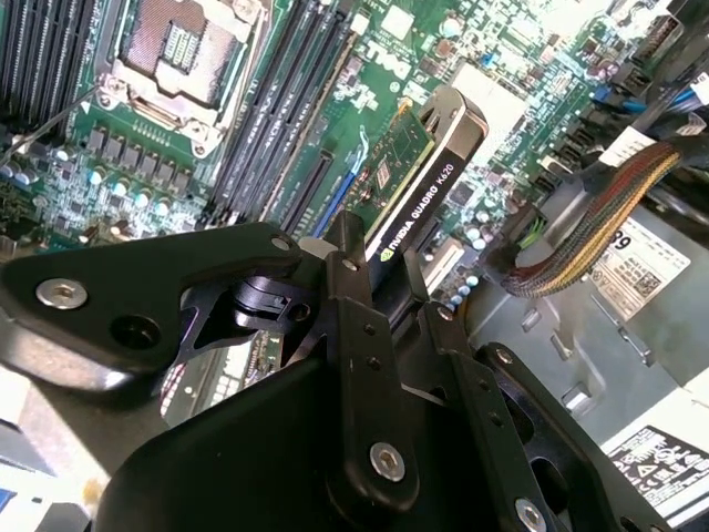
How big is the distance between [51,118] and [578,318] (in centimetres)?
31.1

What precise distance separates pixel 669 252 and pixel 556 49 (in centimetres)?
12.3

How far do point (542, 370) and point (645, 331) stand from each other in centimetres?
5.6

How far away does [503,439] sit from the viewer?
0.258 feet

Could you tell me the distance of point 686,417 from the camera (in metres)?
0.18

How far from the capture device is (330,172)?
0.27m

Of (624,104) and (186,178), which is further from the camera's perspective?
(186,178)

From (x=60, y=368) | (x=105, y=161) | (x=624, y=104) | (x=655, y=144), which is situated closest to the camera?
(x=60, y=368)

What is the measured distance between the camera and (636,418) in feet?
0.58

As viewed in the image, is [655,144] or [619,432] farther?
[655,144]

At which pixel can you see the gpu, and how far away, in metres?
(412, 183), 0.127 metres

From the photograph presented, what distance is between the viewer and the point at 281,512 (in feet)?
0.19

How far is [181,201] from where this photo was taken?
27.6 centimetres

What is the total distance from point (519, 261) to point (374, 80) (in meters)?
0.14

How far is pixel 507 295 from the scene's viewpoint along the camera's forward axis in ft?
0.93

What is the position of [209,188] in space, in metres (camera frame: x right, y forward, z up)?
(-0.089, 0.272, 0.047)

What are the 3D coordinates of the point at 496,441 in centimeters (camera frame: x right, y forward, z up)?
(2.5, 7.7, -3.1)

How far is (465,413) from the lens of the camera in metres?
0.08
